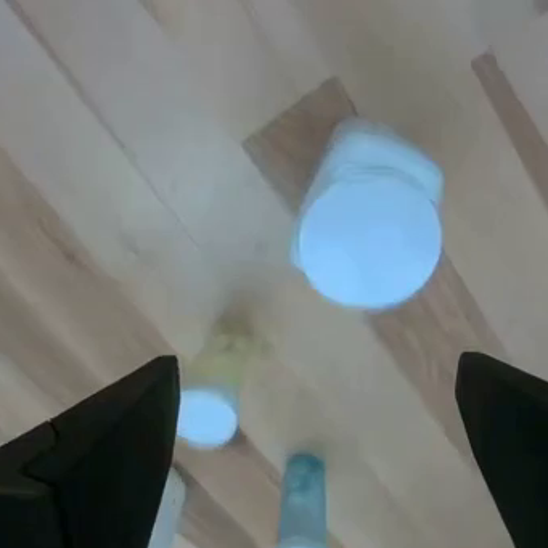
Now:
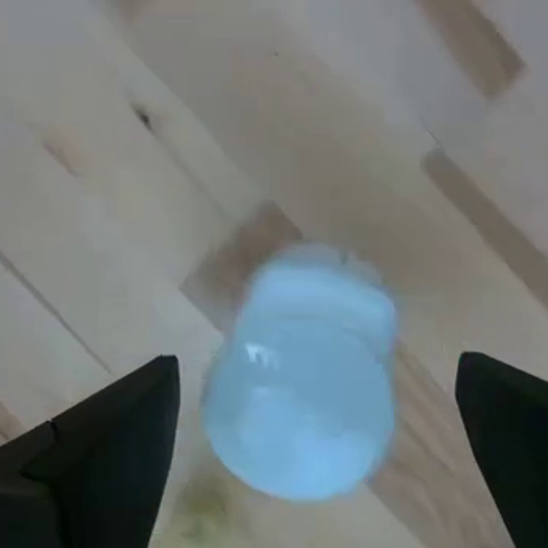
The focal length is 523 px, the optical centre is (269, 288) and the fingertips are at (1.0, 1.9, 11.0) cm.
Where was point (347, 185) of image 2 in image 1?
[404, 72]
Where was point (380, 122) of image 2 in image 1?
[443, 20]
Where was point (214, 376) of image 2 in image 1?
[305, 213]
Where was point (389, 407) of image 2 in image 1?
[437, 252]
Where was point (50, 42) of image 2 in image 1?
out of view
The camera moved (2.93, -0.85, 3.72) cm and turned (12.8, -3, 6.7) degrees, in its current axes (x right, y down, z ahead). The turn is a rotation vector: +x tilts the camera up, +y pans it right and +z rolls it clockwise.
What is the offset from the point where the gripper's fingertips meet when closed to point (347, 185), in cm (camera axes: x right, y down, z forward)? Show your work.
Match in image 1: (404, 72)
Lens distortion: small
Without the rotation = (404, 72) rotated by (-12.8, 3, -6.7) degrees = (405, 182)
Disparity in x = 405 - 347 = 58 px
Pixels from centre = 405 - 269 = 136 px
Depth = (focal length * move right - pixels from centre * move ahead) / disparity = (523 * 2.93 - 136 * 3.72) / 58 = (1532.39 - 505.92) / 58 = 1026.47 / 58 = 17.7 cm
Right of the camera = (x - centre x) * depth / focal length = (347 - 269) * 17.7 / 523 = 2.6 cm
Down from the camera = (y - centre y) * depth / focal length = (185 - 288) * 17.7 / 523 = -3.5 cm
Offset = (right, down, depth) - fingertips = (2.6, -3.5, 17.7) - (1.0, 1.9, 11.0) = (1.6, -5.4, 6.7) cm
Is that point where the fingertips would close? no
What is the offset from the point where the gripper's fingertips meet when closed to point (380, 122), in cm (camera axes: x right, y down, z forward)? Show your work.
Match in image 1: (443, 20)
Lens distortion: small
Without the rotation = (443, 20) rotated by (-12.8, 3, -6.7) degrees = (434, 133)
Disparity in x = 434 - 380 = 54 px
Pixels from centre = 434 - 269 = 165 px
Depth = (focal length * move right - pixels from centre * move ahead) / disparity = (523 * 2.93 - 165 * 3.72) / 54 = (1532.39 - 613.8) / 54 = 918.59 / 54 = 17.0 cm
Right of the camera = (x - centre x) * depth / focal length = (380 - 269) * 17.0 / 523 = 3.6 cm
Down from the camera = (y - centre y) * depth / focal length = (122 - 288) * 17.0 / 523 = -5.4 cm
Offset = (right, down, depth) - fingertips = (3.6, -5.4, 17.0) - (1.0, 1.9, 11.0) = (2.6, -7.3, 6.0) cm
Is that point where the fingertips would close? no
